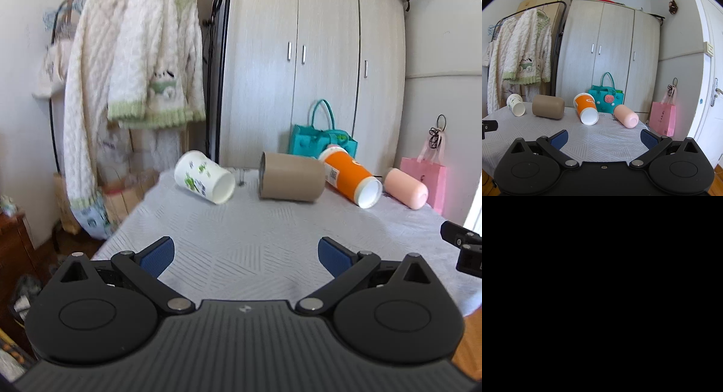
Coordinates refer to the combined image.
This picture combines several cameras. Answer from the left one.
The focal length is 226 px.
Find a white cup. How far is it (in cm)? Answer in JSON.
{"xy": [204, 180], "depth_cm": 32.8}
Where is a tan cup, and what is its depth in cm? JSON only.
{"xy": [292, 180], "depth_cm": 34.4}
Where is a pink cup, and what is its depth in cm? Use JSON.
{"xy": [406, 188], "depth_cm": 38.3}
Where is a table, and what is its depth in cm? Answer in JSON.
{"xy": [241, 235], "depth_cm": 27.3}
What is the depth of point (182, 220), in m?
0.29
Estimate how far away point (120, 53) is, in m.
0.51
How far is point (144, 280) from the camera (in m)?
0.07
